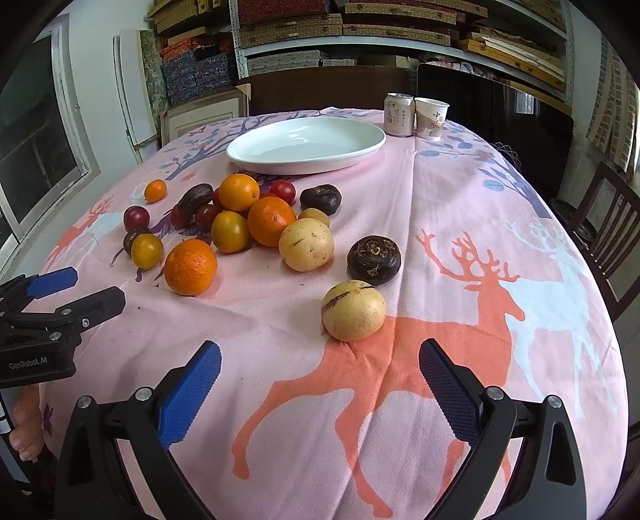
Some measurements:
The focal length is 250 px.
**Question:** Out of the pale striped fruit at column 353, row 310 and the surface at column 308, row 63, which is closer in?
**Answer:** pale striped fruit at column 353, row 310

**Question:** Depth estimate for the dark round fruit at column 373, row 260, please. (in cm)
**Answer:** 17.6

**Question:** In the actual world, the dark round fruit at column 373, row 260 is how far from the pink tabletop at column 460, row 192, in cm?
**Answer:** 18.6

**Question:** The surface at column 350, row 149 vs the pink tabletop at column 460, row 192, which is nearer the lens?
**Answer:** pink tabletop at column 460, row 192

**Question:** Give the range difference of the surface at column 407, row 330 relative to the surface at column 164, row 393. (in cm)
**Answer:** 9.1

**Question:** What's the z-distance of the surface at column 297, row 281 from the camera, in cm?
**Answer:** 19.3

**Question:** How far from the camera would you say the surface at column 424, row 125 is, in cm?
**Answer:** 39.9

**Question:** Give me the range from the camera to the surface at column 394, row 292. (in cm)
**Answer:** 18.0

